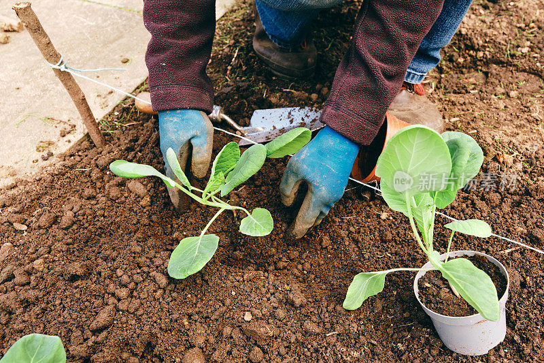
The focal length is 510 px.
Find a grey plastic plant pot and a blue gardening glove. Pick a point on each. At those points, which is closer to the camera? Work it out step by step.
Grey plastic plant pot: pixel (469, 325), depth ≈ 55.6 cm
Blue gardening glove: pixel (317, 176), depth ≈ 67.2 cm
Comparison: 55.6 < 67.2
Answer: grey plastic plant pot
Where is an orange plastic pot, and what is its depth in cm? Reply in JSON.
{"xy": [375, 150], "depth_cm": 79.4}
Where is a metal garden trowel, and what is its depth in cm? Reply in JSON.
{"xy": [258, 120], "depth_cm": 83.4}
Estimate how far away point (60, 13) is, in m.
1.140
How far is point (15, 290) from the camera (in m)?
0.635
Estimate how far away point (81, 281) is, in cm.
64.0
